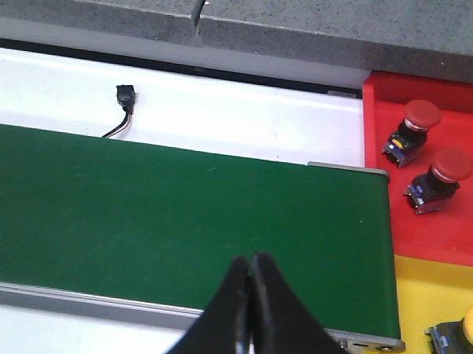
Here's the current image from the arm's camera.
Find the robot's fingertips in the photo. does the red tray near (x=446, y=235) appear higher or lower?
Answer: In the photo, the red tray near (x=446, y=235) appears higher than the robot's fingertips.
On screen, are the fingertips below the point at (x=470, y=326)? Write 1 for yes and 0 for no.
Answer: 0.
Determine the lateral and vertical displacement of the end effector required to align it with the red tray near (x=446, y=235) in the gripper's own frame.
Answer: Shift 20.2 cm to the right and 12.8 cm down.
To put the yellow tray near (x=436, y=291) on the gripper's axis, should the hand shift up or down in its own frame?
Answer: Move the gripper down.
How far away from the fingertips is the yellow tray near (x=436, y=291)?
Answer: 32.2 cm in a straight line.
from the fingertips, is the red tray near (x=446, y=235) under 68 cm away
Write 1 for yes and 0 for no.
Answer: 1
